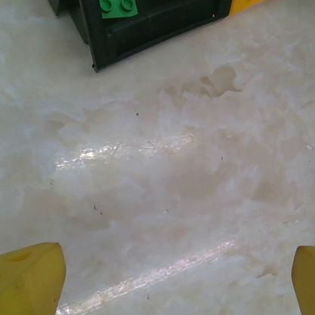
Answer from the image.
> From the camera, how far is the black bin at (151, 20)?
The estimated depth of the black bin at (151, 20) from the camera is 19.5 centimetres.
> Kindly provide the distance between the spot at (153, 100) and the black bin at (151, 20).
In the real scene, the spot at (153, 100) and the black bin at (151, 20) are separated by 6.6 centimetres, point to point.
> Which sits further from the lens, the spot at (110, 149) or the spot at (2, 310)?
In terms of distance to the camera, between the spot at (2, 310) and the spot at (110, 149) the larger belongs to the spot at (110, 149).
